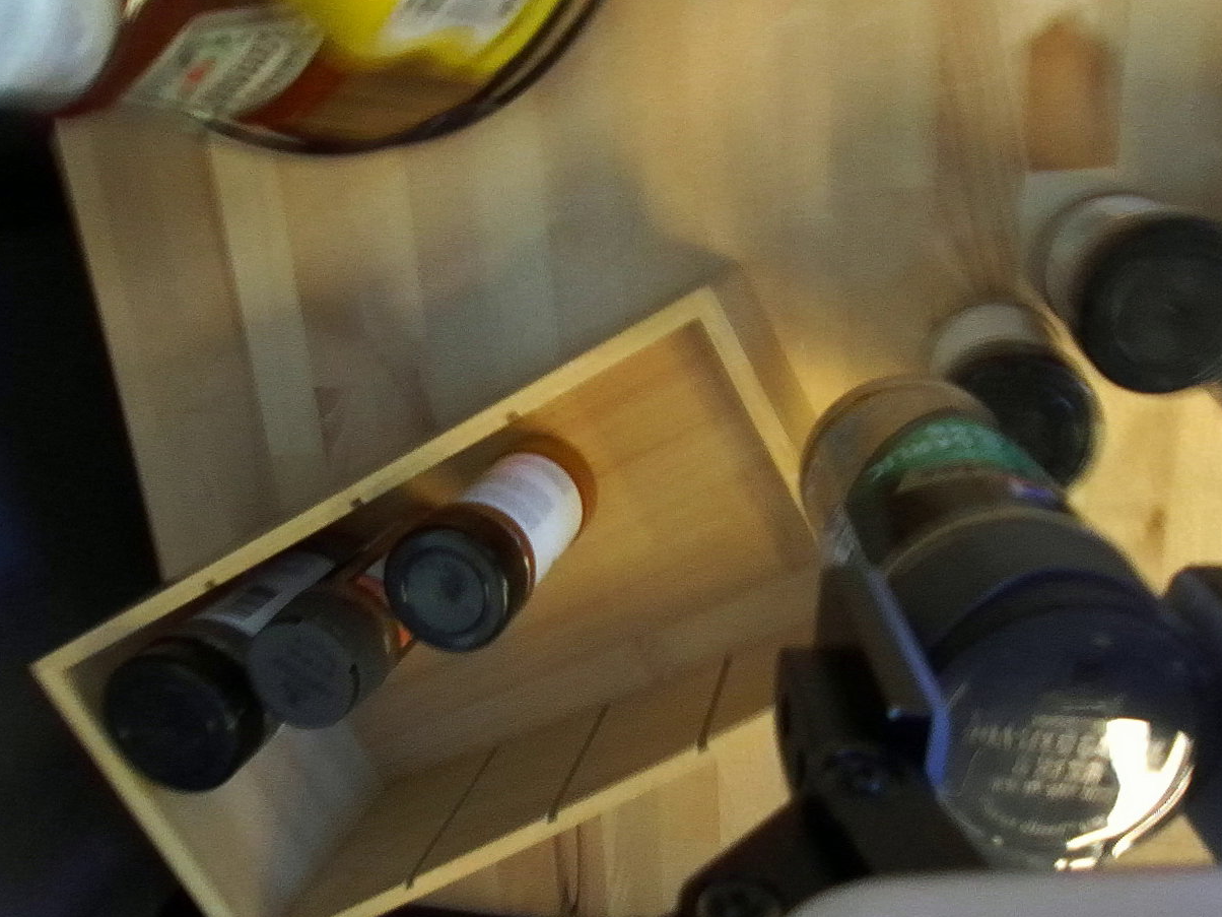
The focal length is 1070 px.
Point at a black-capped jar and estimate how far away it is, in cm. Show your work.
Position in the image: (479, 551)
Endpoints: (457, 498), (533, 591)
Span in the image = √((533 - 457)² + (591 - 498)²) = 120 px
Actual span ≈ 3.9 cm
Distance = focal length · actual span / span in the image = 1070 · 3.9 / 120 = 34.8 cm
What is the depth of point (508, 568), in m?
0.340
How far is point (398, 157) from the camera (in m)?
0.414
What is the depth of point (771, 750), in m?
0.467
